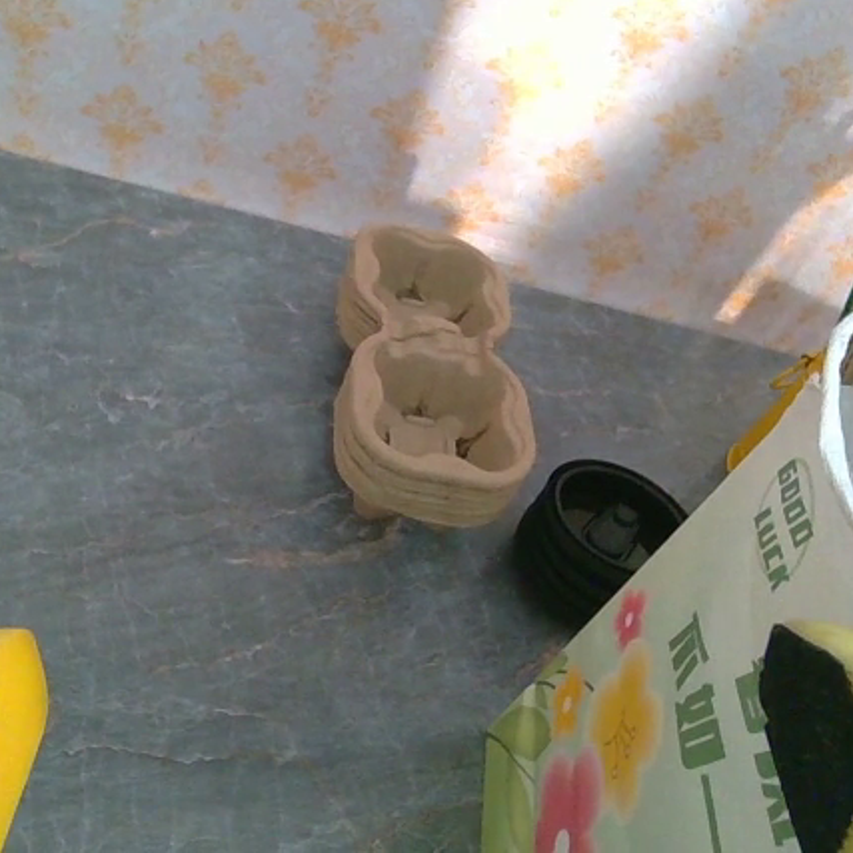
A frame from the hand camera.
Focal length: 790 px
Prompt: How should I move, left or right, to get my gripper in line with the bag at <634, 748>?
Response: right

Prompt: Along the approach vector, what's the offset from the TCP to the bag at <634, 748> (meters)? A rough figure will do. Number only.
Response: 0.10

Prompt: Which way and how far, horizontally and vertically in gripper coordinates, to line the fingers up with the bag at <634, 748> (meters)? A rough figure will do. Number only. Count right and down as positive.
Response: (0.08, 0.14)

